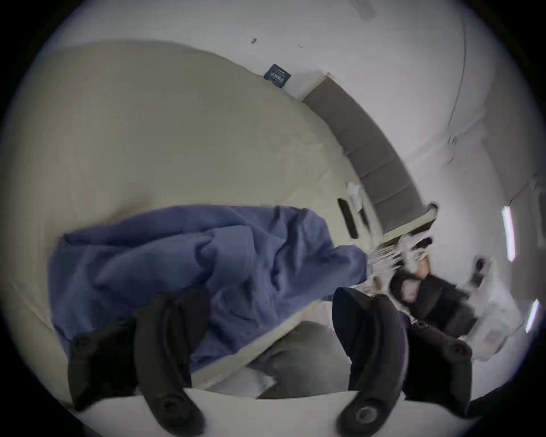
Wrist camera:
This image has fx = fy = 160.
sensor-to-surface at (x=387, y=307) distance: 62 mm
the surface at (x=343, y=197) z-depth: 571 mm
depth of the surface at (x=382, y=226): 738 mm
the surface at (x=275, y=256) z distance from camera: 200 mm
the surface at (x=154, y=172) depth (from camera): 153 mm
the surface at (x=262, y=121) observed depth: 394 mm
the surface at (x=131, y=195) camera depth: 126 mm
